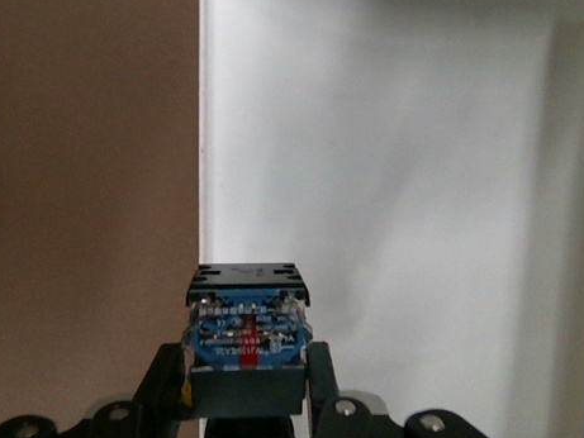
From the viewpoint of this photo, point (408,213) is 225mm away.
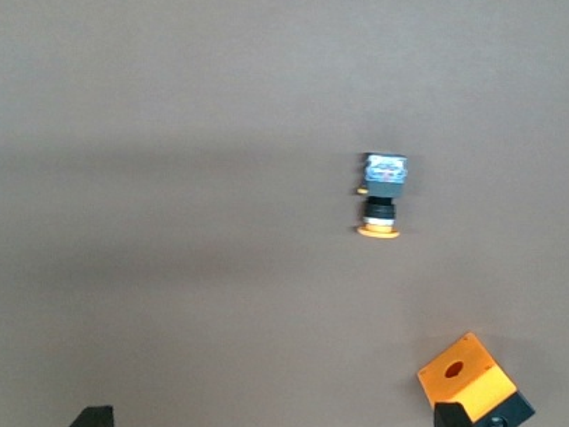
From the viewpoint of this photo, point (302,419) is 569mm away.
